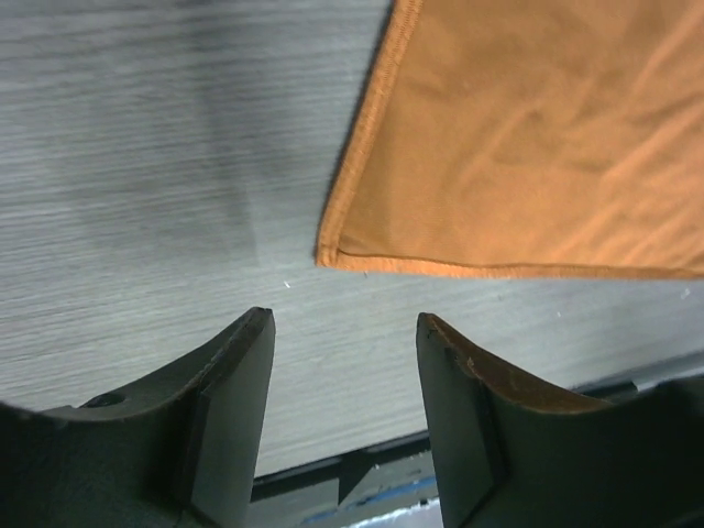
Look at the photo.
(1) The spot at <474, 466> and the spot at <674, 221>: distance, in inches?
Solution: 9.0 inches
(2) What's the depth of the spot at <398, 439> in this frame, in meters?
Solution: 0.328 meters
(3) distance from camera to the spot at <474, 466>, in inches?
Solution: 3.2 inches
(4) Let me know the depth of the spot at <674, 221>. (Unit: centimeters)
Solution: 23.8 centimeters
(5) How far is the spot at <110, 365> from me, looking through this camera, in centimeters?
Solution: 18.3 centimeters
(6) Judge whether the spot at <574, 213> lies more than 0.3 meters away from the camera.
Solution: no
